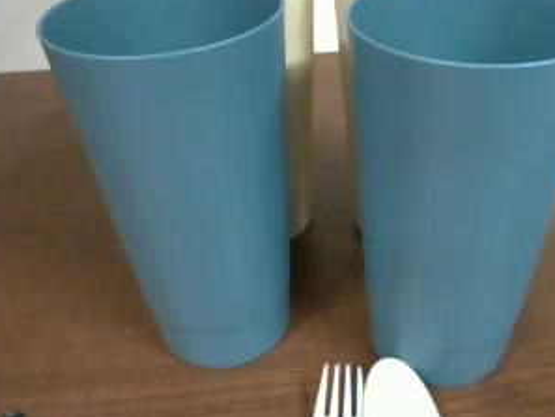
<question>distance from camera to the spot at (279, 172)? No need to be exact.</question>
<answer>~0.26 metres</answer>
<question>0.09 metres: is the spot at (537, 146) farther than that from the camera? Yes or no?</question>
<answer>Yes</answer>
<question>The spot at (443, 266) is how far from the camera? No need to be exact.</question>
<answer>~0.23 metres</answer>
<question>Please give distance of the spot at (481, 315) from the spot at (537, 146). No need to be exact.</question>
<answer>~0.09 metres</answer>
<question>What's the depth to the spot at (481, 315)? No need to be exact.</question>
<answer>~0.25 metres</answer>
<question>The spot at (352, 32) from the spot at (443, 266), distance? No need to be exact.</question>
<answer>~0.09 metres</answer>
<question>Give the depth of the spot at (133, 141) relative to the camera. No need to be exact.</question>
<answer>~0.22 metres</answer>
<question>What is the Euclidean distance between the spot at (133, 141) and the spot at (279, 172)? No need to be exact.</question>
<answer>~0.07 metres</answer>
